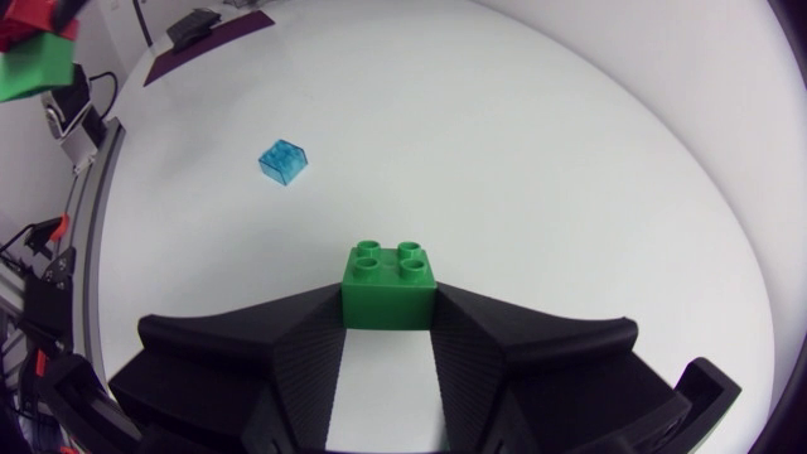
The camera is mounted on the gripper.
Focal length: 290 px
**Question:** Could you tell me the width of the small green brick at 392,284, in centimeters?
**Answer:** approximately 3.3 cm

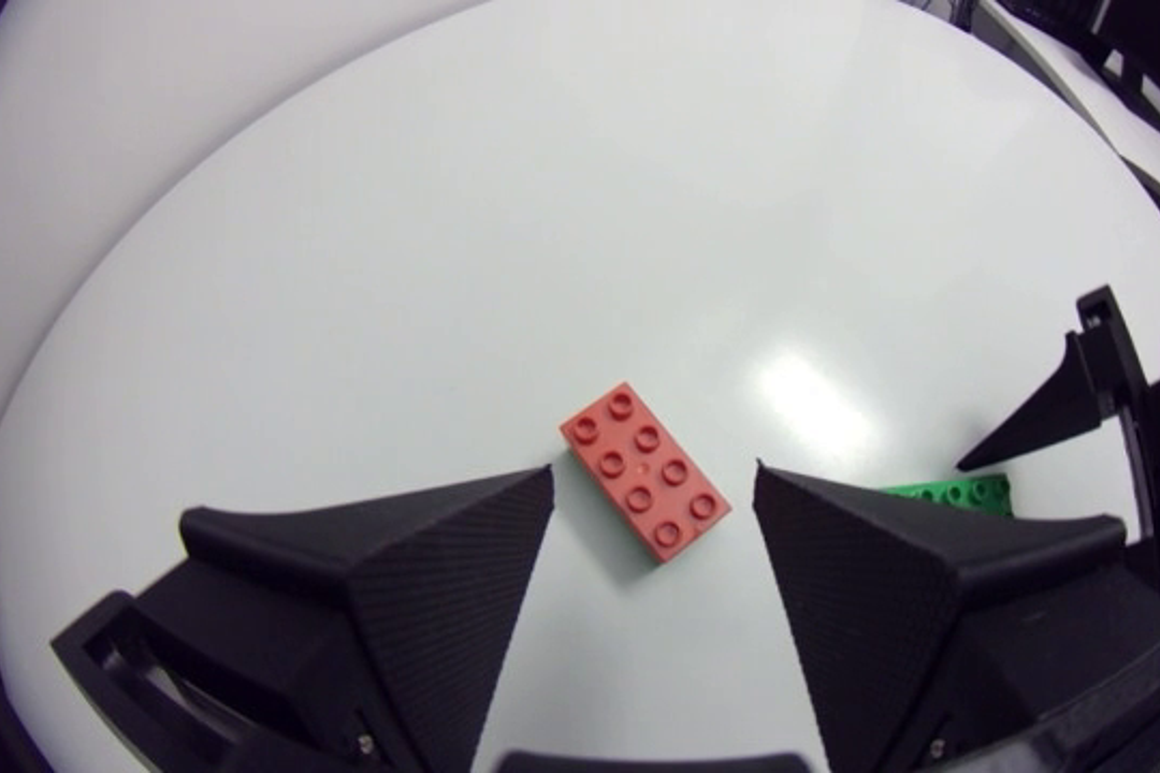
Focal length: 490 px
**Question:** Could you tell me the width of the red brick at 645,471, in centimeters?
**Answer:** approximately 3.2 cm

